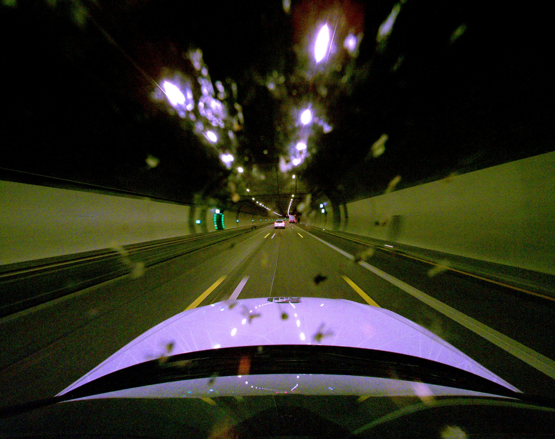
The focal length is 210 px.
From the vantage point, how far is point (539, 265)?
527 cm

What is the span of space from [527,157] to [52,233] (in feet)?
55.9

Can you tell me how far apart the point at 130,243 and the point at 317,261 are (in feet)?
40.7

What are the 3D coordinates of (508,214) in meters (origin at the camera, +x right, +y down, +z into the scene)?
(6.82, -0.12, 6.25)

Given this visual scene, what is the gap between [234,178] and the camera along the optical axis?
25.6 metres

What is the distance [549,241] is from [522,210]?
3.34 feet

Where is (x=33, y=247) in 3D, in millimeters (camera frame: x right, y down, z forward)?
(-9871, 1140, 8276)

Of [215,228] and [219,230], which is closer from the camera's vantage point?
[215,228]

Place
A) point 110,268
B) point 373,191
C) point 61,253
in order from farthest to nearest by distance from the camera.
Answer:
1. point 373,191
2. point 61,253
3. point 110,268

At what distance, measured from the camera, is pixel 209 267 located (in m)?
6.66

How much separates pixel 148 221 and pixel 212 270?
12.1 m

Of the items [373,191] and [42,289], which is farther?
[373,191]

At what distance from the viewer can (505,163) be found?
613 cm

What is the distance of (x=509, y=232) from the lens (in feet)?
20.2

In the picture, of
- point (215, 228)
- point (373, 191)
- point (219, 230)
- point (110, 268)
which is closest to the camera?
point (110, 268)

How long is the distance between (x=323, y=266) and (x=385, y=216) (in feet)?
30.0

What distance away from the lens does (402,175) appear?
36.0 ft

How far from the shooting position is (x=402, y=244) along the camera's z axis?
36.5 feet

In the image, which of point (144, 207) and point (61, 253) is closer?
point (61, 253)

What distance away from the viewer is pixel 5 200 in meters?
7.52

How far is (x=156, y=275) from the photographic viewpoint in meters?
5.82

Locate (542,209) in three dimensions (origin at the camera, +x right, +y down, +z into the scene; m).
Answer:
(6.83, -0.22, 5.44)

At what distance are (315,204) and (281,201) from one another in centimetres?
838
